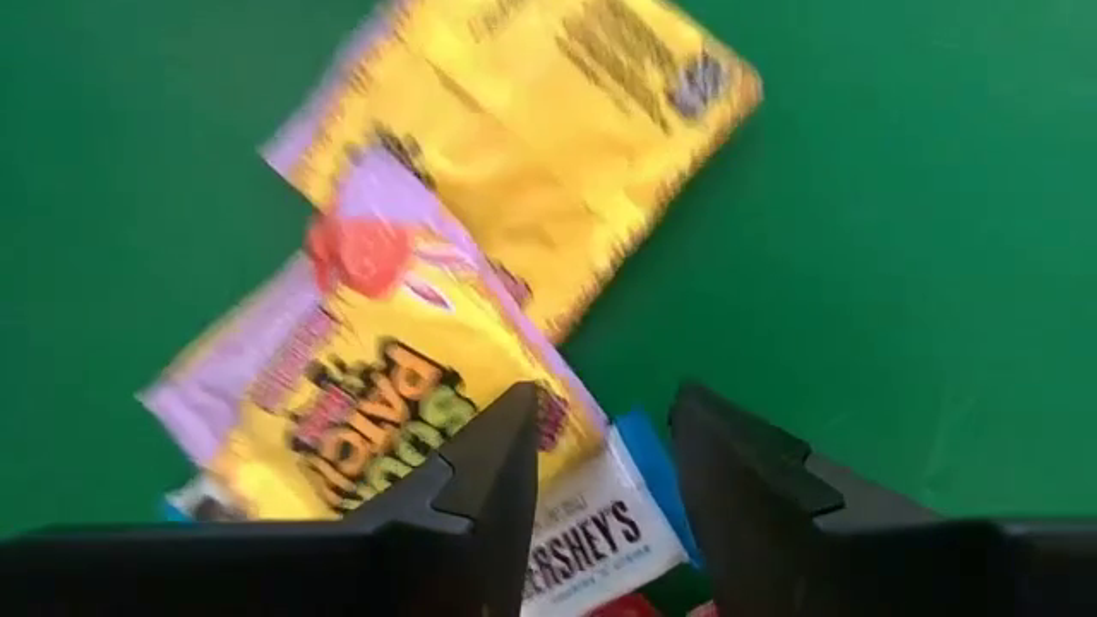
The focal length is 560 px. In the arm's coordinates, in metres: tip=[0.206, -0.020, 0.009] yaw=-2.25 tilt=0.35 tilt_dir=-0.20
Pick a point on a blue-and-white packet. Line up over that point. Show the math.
Blue-and-white packet: at (592, 532)
Where the gripper would land: (616, 396)
Gap right in the picture ≈ -0.004 m
Gap up in the picture ≈ -0.025 m
Picture right, in the arm's axes = (cos(yaw), sin(yaw)) = (cos(-2.25), sin(-2.25)) = (-0.628, -0.778)
Picture up, in the arm's axes = (-sin(yaw), cos(yaw)) = (0.778, -0.628)
Move = gap right × picture right + gap up × picture up = -0.004 × (-0.628, -0.778) + (-0.025) × (0.778, -0.628) = (-0.017, 0.019) m
Goal = tip + move = (0.206, -0.020) + (-0.017, 0.019) = (0.189, -0.001) m
Distance to move = √((-0.017)² + 0.019²) = 0.025 m
Already lined up (within 0.02 m)? 0.025 ≥ 0.02, so no
